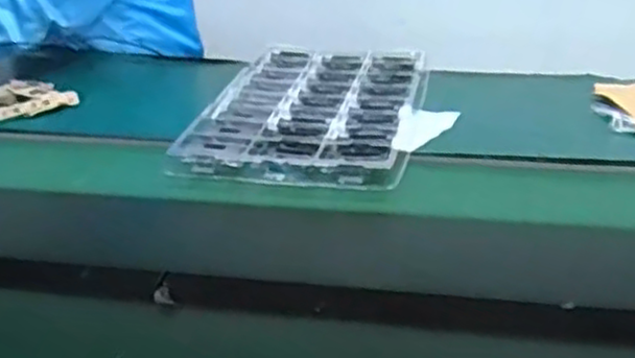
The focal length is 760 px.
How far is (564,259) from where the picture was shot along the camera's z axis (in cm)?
74.8

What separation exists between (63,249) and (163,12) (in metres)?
0.480

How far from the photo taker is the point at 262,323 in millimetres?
725

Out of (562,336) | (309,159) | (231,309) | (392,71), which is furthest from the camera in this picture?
(392,71)

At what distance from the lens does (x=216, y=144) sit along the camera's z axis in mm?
985

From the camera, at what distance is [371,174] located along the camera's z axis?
90.7cm

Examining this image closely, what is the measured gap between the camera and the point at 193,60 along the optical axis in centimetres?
143.9

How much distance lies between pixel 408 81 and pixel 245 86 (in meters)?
0.249

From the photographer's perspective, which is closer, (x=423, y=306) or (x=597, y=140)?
(x=423, y=306)

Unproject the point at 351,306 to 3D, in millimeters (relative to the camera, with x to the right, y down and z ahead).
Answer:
(32, 120, 703)

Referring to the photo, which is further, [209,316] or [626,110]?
[626,110]

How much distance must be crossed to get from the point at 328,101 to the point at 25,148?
1.409ft

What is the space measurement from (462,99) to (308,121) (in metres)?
0.234

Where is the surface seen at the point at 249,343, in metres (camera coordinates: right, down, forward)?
(-0.066, 0.160, 0.724)

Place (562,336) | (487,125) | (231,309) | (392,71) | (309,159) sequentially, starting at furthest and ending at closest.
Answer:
1. (392,71)
2. (487,125)
3. (309,159)
4. (231,309)
5. (562,336)

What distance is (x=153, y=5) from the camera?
1.346 meters

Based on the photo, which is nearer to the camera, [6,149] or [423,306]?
[423,306]

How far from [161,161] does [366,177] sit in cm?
25.6

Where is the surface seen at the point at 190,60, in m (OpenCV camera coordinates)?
(-0.234, -0.218, 1.437)

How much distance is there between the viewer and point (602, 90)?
1111mm

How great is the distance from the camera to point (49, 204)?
106.8 cm

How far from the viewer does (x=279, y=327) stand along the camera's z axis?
0.720 m

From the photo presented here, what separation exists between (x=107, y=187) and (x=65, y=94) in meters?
0.225
